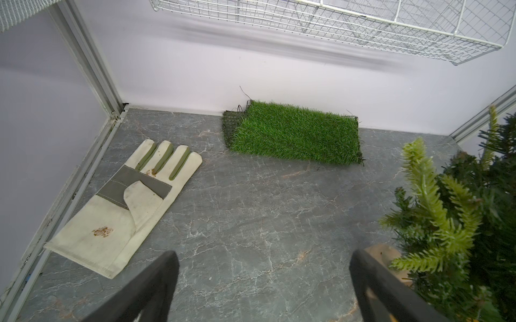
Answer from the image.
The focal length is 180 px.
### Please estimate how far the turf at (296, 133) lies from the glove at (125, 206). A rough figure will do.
About 41 centimeters

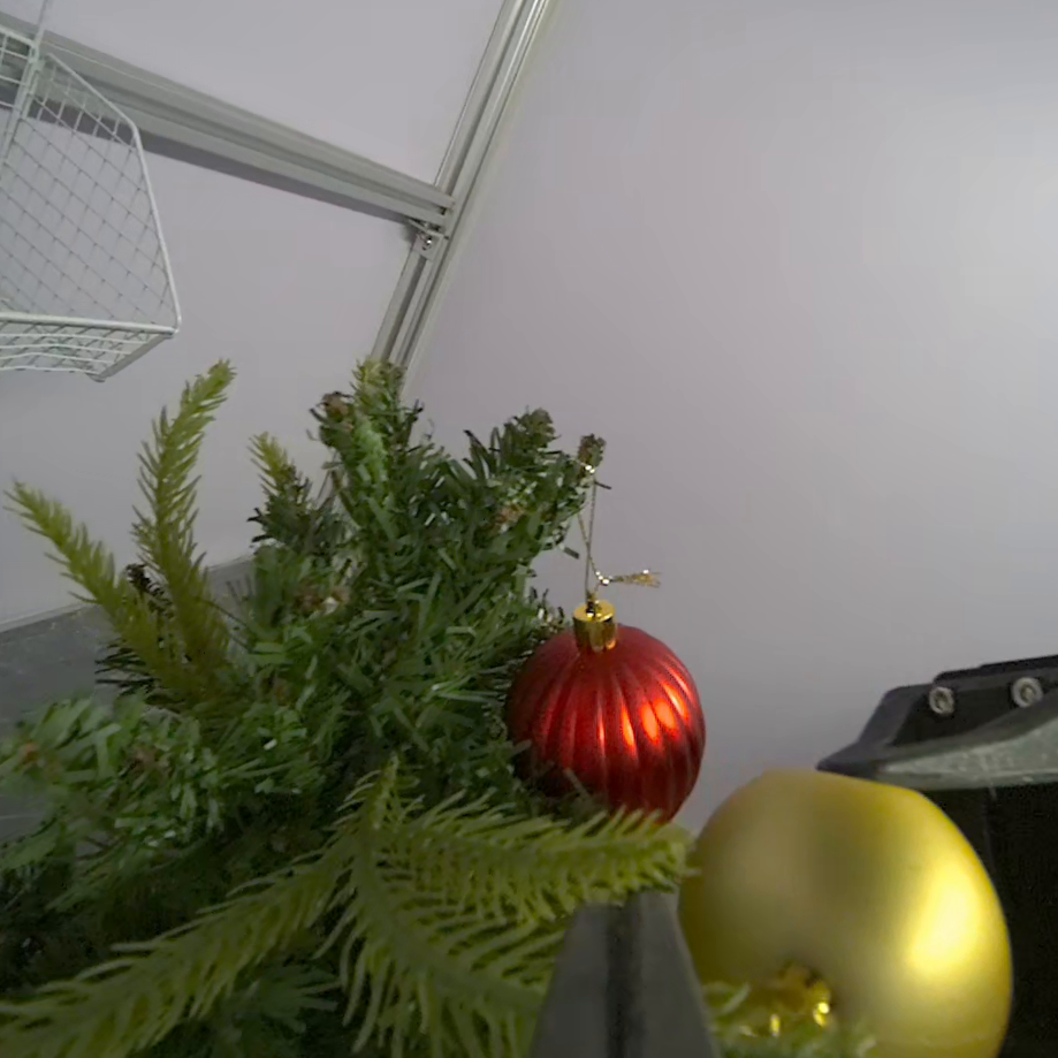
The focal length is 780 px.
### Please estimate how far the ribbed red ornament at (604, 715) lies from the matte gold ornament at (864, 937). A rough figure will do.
About 10 centimeters

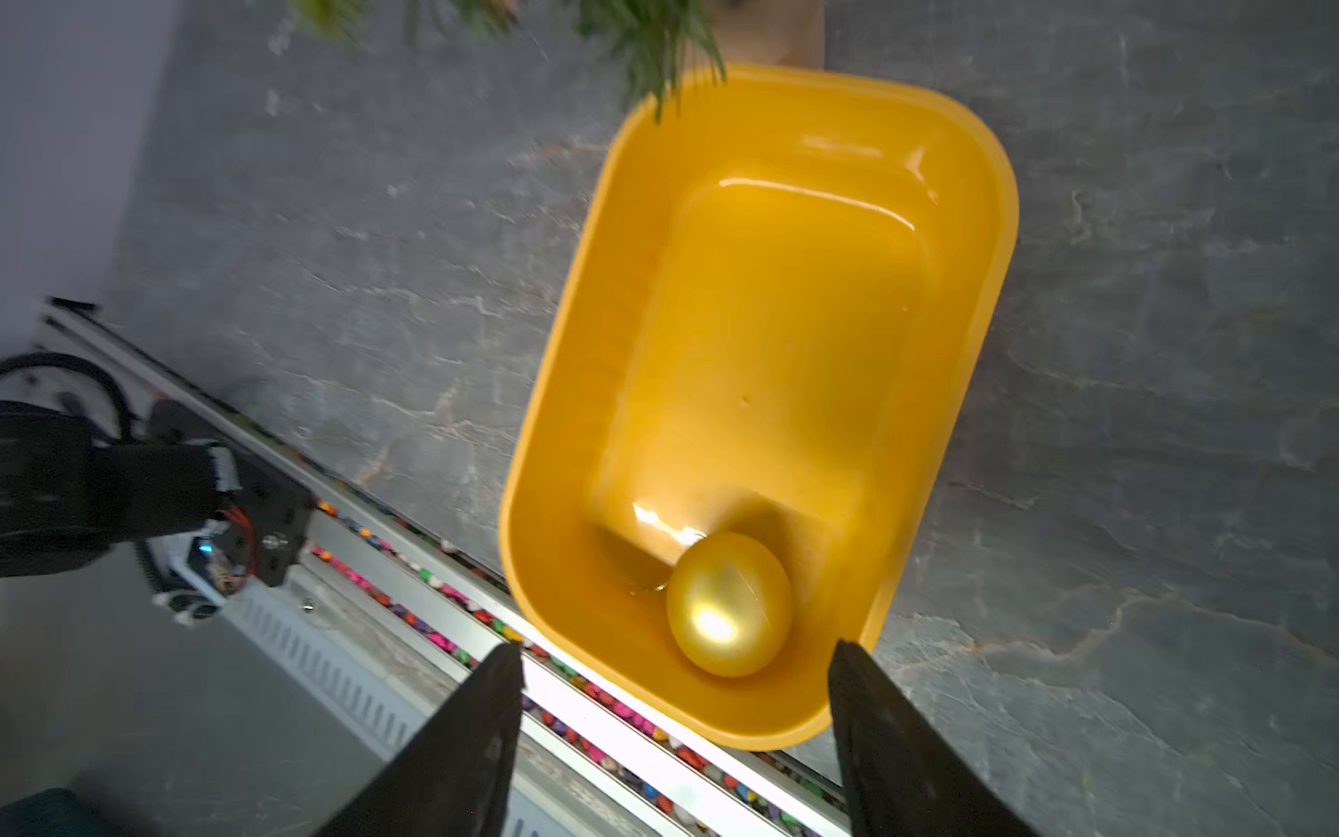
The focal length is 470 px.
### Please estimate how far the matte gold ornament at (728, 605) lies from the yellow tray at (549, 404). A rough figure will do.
About 12 centimeters

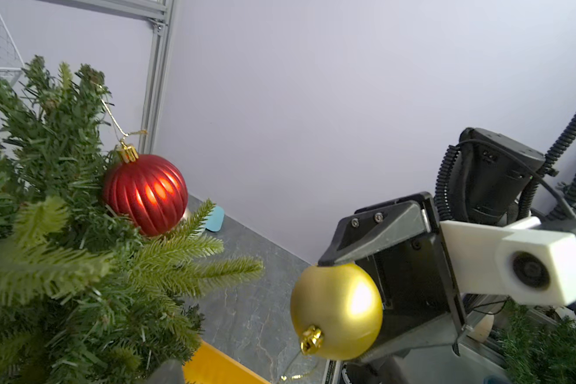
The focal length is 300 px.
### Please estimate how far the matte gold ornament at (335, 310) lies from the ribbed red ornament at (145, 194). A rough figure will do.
About 14 centimeters

